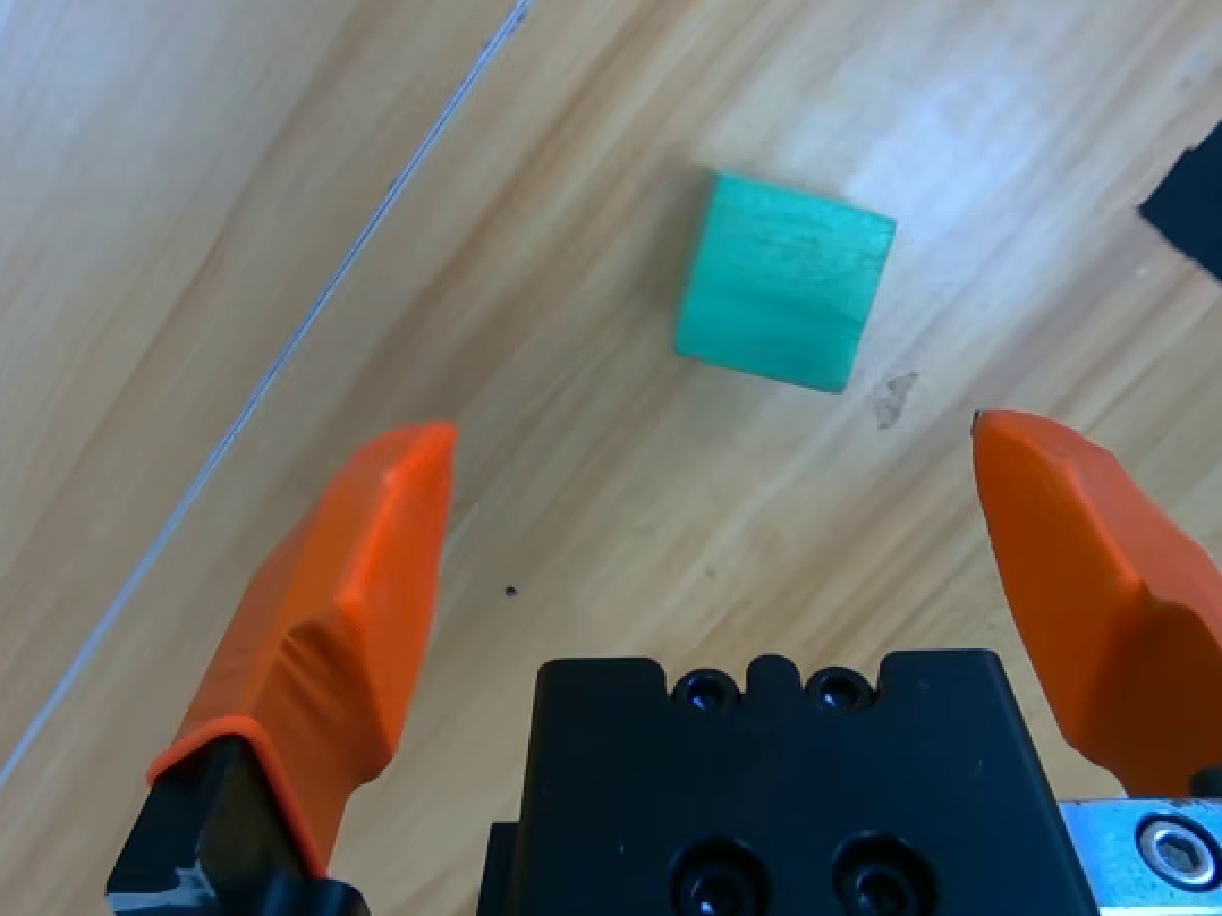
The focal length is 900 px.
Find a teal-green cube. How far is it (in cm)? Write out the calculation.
Location: (787, 259)
Edge pixels: (759, 374), (807, 196)
Span in the image = √((807 - 759)² + (374 - 196)²) = 184 px
Real span ≈ 4.0 cm
Depth = focal length × real span / span in the image = 900 × 4.0 / 184 = 19.6 cm
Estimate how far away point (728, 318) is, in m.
0.197
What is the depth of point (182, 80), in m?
0.221
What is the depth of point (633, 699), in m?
0.077
